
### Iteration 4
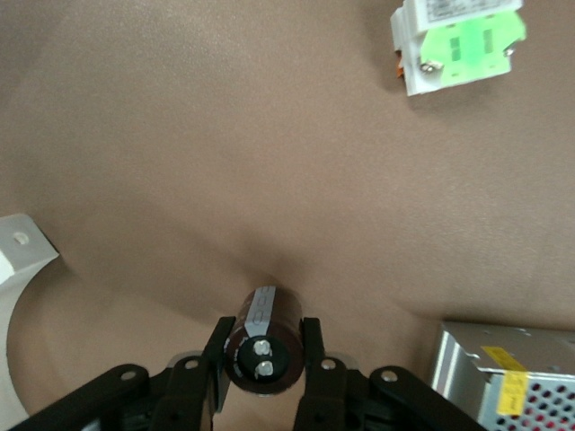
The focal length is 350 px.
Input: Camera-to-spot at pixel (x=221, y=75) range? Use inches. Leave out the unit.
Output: 5.9

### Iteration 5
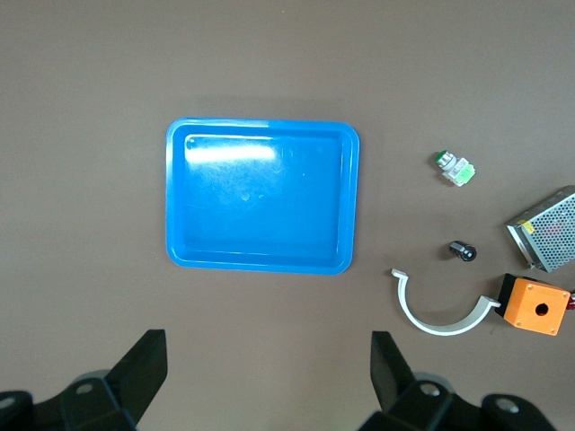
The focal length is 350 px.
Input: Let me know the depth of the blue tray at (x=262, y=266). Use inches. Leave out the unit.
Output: 24.5
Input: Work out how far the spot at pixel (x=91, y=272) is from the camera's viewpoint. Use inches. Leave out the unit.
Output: 26.2
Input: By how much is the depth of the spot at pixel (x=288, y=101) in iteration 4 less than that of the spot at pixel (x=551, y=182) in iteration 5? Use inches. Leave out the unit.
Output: 17.9
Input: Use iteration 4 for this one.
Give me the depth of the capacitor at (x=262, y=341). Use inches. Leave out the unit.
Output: 5.0
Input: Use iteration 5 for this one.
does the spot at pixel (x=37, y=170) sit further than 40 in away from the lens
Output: No
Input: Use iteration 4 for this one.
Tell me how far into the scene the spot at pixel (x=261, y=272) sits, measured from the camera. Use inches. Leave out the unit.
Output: 6.7
